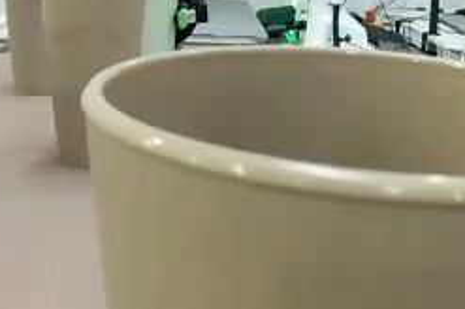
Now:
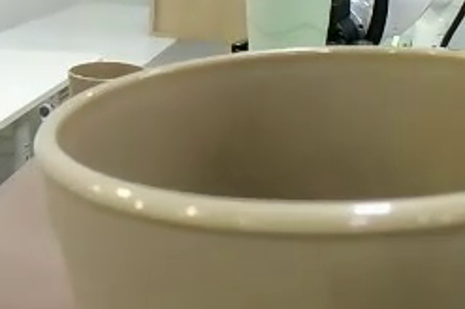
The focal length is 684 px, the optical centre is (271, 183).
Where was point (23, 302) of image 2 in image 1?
out of view
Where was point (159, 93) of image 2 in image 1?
moved
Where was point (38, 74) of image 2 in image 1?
out of view
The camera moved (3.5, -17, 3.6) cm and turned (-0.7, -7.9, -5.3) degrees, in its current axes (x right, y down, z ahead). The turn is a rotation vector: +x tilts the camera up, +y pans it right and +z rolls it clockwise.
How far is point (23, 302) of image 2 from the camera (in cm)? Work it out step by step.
In image 1: out of view, so can't triangulate
Depth ~ 57.8 cm
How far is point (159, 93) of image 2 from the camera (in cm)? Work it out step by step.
In image 1: it moved, so can't triangulate
Depth ~ 10.6 cm
